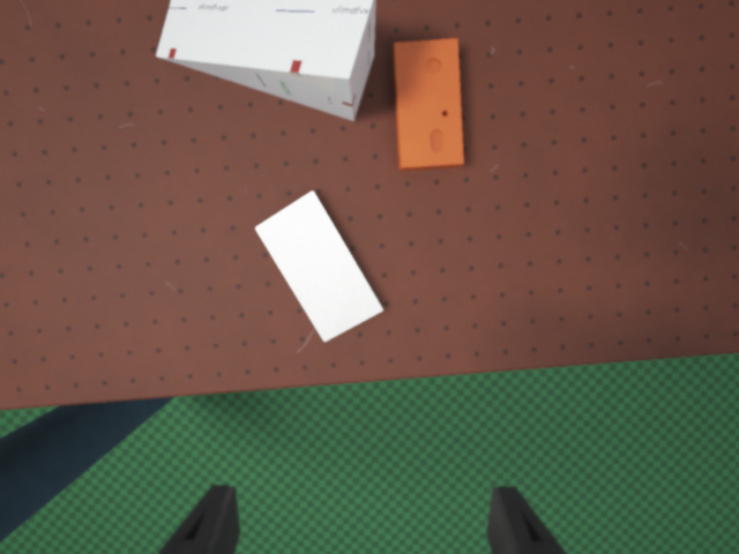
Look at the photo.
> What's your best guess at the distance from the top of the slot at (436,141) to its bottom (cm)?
0.3 centimetres.
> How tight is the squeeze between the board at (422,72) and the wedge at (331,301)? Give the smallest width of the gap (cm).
6.0 centimetres.
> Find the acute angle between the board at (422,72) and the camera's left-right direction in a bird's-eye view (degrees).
86°.
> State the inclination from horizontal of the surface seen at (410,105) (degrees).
0°.
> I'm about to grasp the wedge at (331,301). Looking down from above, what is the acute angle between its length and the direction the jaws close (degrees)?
59°.
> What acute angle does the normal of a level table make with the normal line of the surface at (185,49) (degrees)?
32°.
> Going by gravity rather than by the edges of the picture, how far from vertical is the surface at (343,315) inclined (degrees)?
78°.
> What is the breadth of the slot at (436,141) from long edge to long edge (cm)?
0.9 centimetres.
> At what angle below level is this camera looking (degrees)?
85°.
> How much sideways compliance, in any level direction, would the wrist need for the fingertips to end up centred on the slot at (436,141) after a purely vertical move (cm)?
14.3 centimetres.
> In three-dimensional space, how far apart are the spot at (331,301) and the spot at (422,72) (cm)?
16.9 centimetres.
